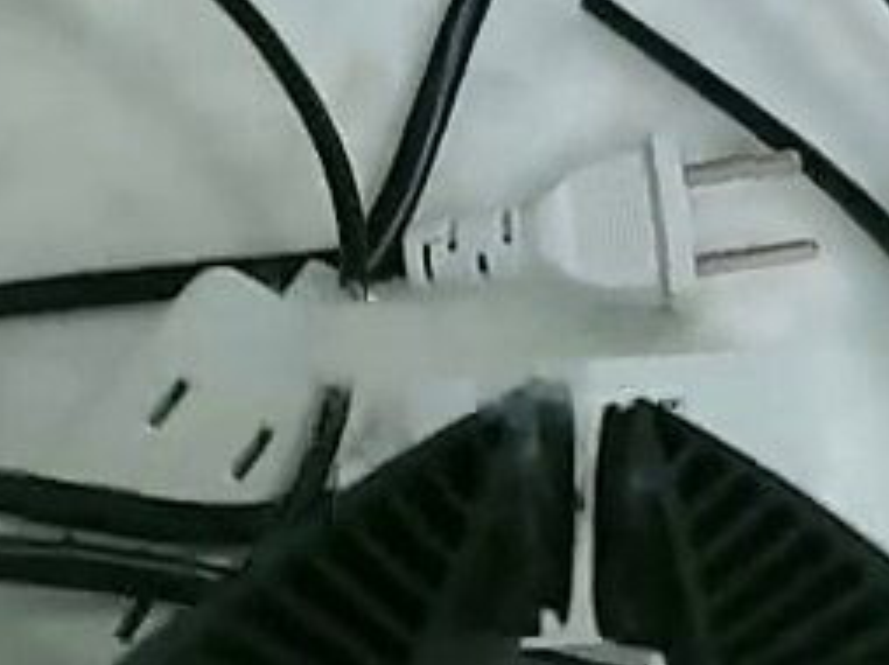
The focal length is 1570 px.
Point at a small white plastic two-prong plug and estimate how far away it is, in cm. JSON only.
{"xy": [610, 229], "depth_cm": 20.0}
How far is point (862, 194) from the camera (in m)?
0.21
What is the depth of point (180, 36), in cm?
22.0
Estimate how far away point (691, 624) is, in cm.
10.8
